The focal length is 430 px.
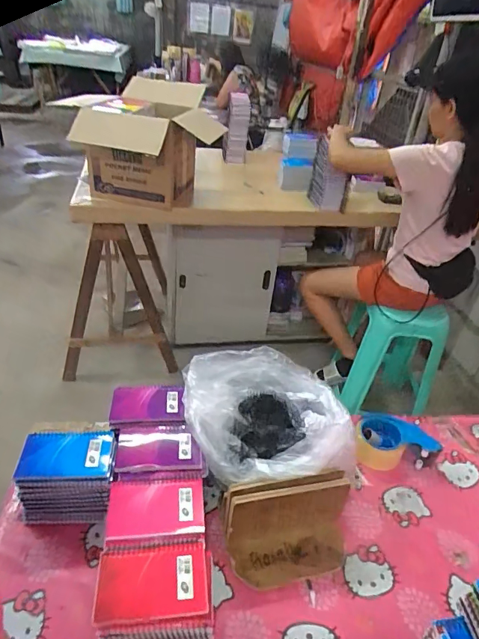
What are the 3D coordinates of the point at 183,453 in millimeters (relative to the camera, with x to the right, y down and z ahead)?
(-89, 213, 681)

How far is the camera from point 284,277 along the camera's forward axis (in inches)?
82.31

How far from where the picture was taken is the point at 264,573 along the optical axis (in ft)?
2.143

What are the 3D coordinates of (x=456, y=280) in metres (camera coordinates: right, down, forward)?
(0.740, -0.134, 1.459)

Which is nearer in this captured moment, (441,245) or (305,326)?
(441,245)

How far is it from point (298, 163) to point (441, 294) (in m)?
0.752

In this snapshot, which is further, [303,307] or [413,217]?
[303,307]

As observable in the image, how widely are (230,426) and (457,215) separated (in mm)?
1061

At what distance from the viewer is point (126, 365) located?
1.961 m

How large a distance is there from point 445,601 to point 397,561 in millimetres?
80

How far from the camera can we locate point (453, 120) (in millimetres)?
1245

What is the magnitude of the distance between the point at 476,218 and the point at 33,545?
1.425 metres

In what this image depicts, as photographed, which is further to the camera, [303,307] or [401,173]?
[303,307]

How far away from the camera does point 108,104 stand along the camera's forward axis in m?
1.328

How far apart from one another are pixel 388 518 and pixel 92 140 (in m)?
1.250

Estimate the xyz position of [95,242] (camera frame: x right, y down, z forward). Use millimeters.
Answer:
(-578, -311, 1716)

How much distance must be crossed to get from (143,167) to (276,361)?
0.881 meters

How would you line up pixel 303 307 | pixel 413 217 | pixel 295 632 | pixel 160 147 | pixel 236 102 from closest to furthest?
1. pixel 295 632
2. pixel 160 147
3. pixel 413 217
4. pixel 236 102
5. pixel 303 307

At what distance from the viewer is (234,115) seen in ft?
6.353

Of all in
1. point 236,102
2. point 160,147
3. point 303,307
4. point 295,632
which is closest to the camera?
point 295,632

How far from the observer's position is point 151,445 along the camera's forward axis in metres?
0.669

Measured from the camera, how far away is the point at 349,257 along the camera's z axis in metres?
2.112

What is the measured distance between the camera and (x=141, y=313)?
213.8 centimetres
